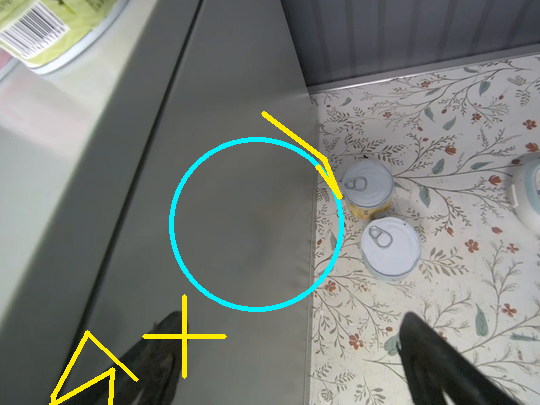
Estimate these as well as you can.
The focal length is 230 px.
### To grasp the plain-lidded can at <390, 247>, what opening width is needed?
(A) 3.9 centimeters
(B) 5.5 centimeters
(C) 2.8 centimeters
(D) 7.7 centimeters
(D)

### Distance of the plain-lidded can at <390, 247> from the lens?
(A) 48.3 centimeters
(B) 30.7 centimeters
(B)

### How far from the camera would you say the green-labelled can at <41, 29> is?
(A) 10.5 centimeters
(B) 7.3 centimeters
(A)

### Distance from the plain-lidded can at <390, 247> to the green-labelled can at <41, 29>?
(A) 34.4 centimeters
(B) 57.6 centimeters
(A)

